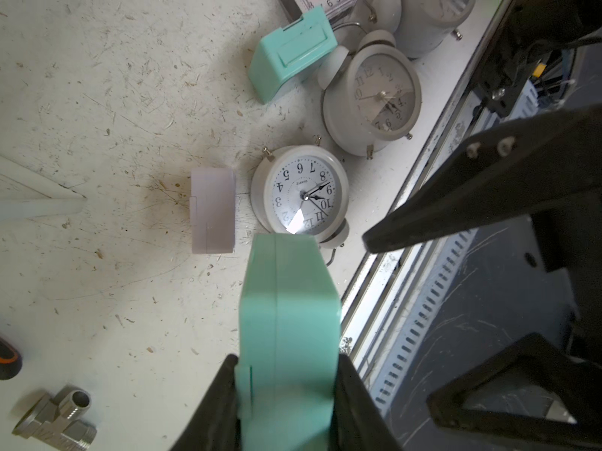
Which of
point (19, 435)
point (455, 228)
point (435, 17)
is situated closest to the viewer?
point (455, 228)

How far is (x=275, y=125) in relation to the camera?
24.6 cm

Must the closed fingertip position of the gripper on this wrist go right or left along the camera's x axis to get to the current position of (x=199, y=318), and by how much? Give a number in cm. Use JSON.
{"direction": "left", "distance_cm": 9.2}

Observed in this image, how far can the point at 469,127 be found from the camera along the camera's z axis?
0.33 meters

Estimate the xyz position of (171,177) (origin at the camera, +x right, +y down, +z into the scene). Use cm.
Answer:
(-11.6, -4.0, 21.8)

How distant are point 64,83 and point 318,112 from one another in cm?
21.6

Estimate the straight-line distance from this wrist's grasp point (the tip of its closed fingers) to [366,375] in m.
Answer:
0.25

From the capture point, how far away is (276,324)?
0.07 meters

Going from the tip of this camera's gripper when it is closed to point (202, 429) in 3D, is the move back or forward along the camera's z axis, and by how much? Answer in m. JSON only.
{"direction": "back", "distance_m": 0.035}

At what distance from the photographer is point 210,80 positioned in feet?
0.73

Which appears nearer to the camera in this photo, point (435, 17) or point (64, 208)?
point (64, 208)

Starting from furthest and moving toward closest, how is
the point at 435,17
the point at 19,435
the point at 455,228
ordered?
the point at 435,17 → the point at 19,435 → the point at 455,228

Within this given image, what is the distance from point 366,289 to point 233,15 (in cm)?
29.1

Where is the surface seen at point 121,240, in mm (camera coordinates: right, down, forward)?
(-155, 12, 209)

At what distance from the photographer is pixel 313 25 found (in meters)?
0.19

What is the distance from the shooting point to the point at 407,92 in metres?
0.24

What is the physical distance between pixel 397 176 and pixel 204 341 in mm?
264

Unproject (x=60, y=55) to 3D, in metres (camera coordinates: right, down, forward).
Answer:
(-0.186, -0.123, 0.184)

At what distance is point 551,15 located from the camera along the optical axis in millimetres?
287

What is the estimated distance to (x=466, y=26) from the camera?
31.2 centimetres

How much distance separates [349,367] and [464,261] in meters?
0.32

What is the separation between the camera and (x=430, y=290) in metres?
0.32

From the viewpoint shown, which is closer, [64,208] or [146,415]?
[64,208]

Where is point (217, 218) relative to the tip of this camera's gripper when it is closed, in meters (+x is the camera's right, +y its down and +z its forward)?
(-0.055, -0.055, 0.084)

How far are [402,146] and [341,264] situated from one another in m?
0.14

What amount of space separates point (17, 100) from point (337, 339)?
0.27 meters

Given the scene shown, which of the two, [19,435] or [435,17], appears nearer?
[19,435]
